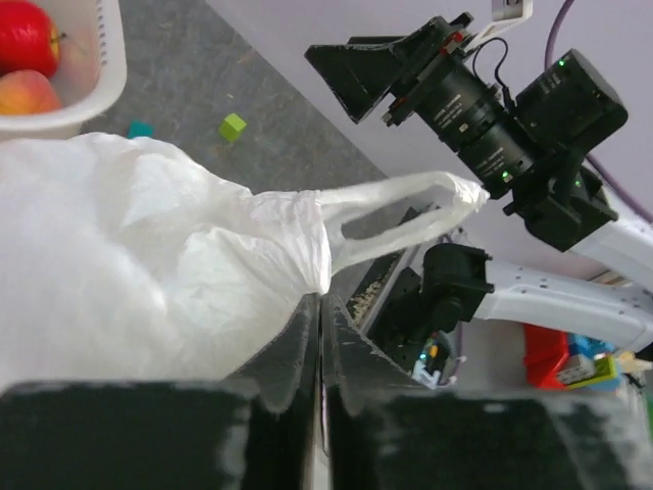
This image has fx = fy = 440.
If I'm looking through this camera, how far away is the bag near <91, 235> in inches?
5.8 inches

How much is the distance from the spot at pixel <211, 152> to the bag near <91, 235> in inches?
18.0 inches

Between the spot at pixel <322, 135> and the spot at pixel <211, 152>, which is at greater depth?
the spot at pixel <322, 135>

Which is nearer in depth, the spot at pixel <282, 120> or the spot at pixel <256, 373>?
the spot at pixel <256, 373>

